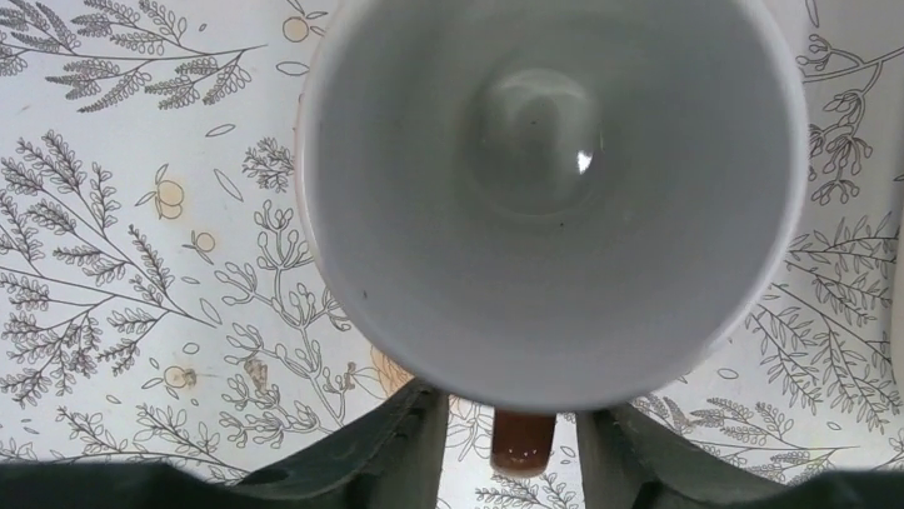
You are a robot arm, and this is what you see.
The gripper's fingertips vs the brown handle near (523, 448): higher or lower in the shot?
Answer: higher
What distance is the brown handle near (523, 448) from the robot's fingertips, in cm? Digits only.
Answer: 2.6
